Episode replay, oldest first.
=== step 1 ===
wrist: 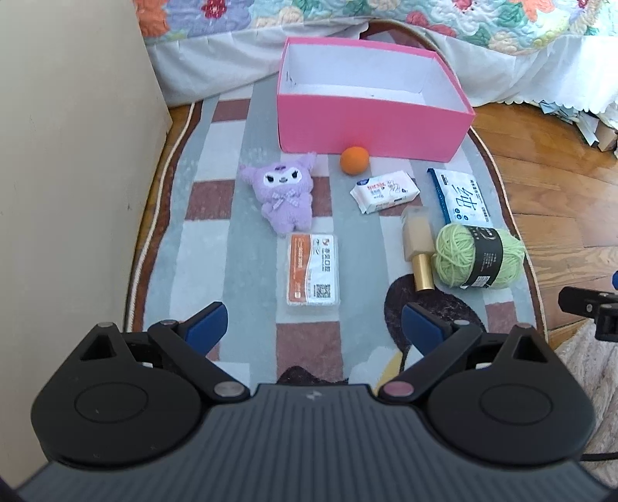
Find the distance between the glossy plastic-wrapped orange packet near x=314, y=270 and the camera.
Around 315 millimeters
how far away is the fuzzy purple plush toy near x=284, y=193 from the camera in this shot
Around 359 millimeters
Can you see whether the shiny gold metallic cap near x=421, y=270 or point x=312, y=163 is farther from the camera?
Point x=312, y=163
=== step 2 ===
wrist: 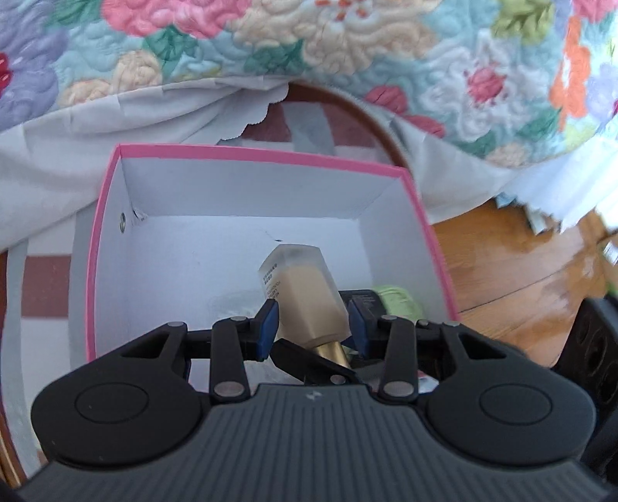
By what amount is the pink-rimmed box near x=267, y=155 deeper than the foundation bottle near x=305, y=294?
Around 83 millimeters
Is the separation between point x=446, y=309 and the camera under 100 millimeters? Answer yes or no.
No
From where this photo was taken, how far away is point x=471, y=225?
Around 519 millimeters
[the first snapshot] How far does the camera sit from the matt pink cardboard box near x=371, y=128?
Around 386 millimeters
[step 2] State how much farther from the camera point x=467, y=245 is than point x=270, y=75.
Around 226 millimeters
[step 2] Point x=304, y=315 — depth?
Around 150 millimeters
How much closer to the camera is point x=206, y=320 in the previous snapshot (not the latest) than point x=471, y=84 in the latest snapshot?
110 millimeters
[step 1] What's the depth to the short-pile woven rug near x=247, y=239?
Around 367 millimeters
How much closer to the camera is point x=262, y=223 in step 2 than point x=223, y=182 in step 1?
77 millimeters
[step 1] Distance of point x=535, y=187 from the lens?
Around 446 millimeters
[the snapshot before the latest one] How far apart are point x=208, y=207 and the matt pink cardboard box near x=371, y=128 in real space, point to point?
Around 257 millimeters
